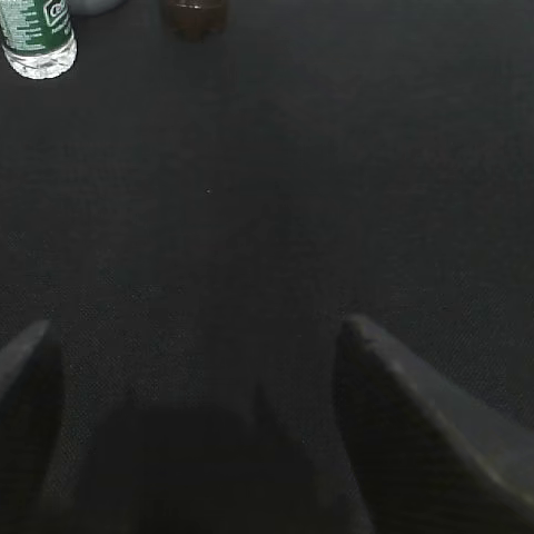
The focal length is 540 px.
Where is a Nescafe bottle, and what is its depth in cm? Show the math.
Position in the image: (193, 19)
Endpoints: (165, 20), (226, 20)
Apparent span = 226 - 165 = 61 px
Actual span ≈ 4.8 cm
Depth = focal length × actual span / apparent span = 540 × 4.8 / 61 = 42.5 cm
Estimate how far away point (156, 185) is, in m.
0.327
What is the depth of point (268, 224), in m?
0.304
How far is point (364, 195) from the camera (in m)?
0.312
